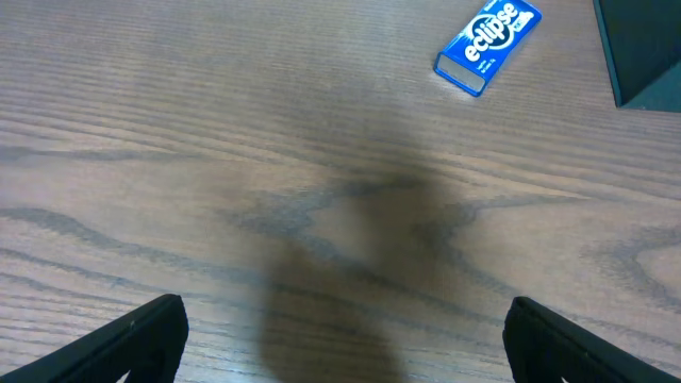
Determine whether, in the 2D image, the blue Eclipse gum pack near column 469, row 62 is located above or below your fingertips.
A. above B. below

A

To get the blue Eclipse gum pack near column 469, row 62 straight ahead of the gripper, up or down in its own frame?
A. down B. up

B

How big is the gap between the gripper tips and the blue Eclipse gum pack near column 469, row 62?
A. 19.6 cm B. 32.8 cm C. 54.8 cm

A

